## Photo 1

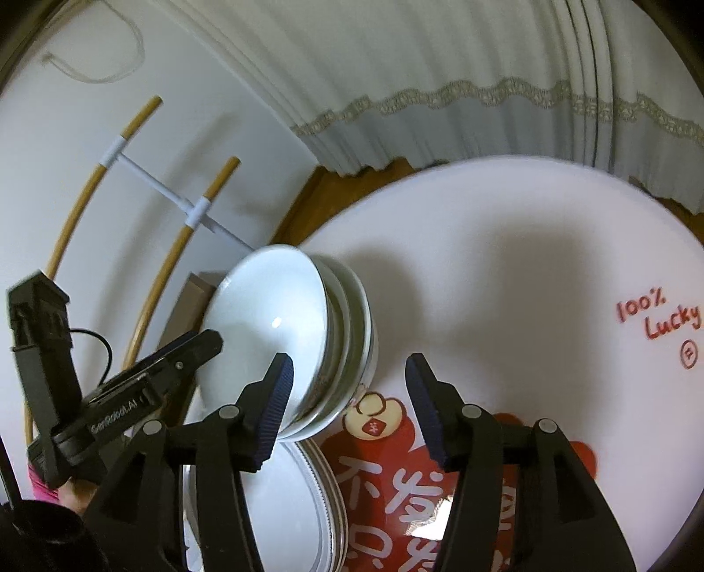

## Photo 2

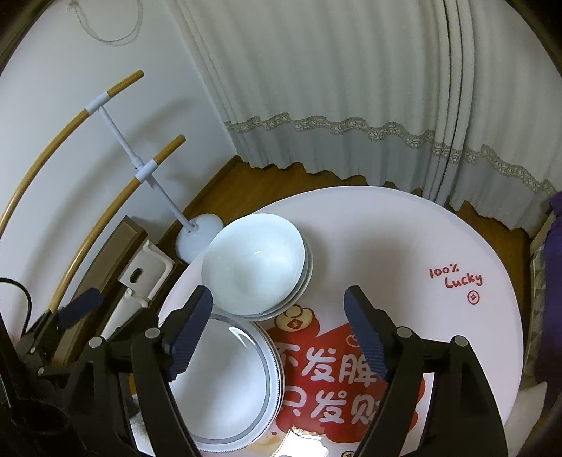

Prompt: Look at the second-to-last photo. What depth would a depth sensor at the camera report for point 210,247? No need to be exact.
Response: Approximately 132 cm

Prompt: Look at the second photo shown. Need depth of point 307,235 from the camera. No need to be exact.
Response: Approximately 35 cm

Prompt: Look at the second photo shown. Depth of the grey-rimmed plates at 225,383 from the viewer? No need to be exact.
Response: Approximately 23 cm

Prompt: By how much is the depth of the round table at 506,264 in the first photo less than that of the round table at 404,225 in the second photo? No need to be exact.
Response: 12 cm

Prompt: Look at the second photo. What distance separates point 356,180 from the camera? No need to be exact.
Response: Approximately 138 cm

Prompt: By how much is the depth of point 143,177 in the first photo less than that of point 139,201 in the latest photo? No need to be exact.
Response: 49 cm

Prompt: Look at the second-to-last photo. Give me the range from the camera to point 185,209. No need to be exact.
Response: Approximately 94 cm

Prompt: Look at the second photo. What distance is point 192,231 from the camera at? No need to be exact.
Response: Approximately 143 cm

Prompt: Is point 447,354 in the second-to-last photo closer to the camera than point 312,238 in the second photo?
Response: Yep

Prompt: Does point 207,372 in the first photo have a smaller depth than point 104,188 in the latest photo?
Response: Yep

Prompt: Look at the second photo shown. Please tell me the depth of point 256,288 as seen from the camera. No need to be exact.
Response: Approximately 24 cm

